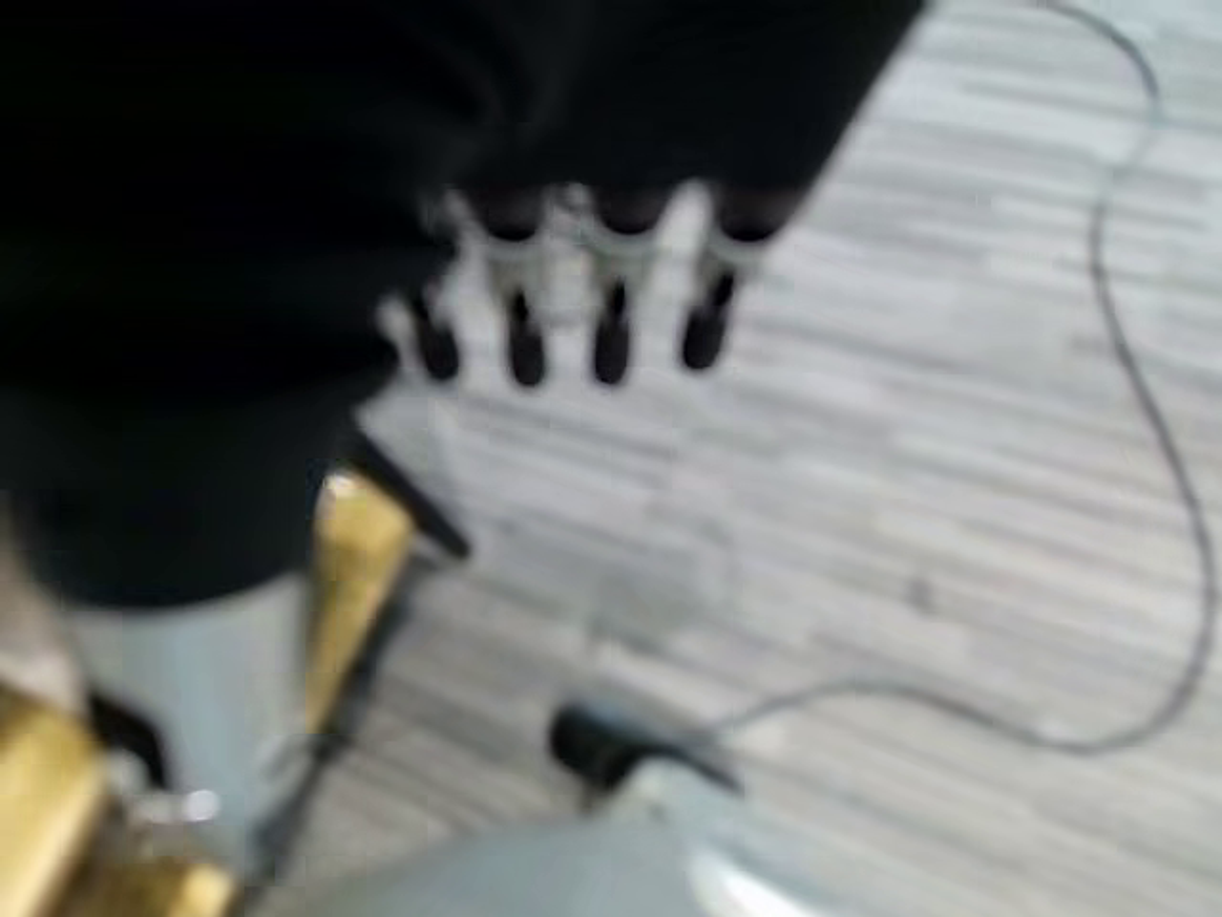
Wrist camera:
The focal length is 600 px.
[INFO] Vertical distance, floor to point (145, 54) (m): 0.640
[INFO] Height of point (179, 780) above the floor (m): 0.559
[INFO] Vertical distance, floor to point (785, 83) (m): 0.606
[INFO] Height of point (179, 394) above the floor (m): 0.617
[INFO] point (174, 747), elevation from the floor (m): 0.567
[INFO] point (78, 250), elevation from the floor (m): 0.629
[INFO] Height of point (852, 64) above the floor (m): 0.605
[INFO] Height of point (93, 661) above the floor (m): 0.586
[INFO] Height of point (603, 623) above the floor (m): 0.000
